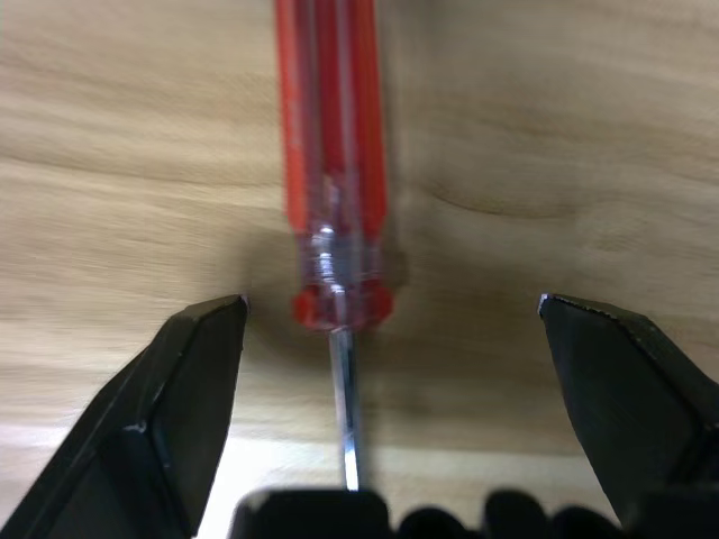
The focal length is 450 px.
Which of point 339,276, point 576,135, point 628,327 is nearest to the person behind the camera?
point 628,327

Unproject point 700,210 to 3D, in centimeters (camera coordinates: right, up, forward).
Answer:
(9.4, 1.7, 12.0)

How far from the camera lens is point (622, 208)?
118 mm

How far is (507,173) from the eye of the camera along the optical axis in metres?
0.115

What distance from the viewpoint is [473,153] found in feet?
0.374

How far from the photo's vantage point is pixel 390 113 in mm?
112

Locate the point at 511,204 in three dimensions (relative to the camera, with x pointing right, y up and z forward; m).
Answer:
(0.039, 0.017, 0.114)

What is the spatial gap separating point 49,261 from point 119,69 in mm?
50

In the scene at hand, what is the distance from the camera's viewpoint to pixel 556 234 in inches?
4.54

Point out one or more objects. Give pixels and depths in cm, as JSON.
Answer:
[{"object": "small red-handled screwdriver", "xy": [334, 168], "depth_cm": 9.4}]

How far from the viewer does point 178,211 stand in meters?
0.107

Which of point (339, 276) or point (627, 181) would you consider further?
point (627, 181)

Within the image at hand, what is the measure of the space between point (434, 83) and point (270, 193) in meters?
0.051

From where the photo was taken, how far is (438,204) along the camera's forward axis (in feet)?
0.370

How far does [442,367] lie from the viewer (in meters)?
0.110

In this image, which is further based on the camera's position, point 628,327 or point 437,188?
point 437,188

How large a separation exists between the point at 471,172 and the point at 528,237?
2.2 cm

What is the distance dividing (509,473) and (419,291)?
51 mm
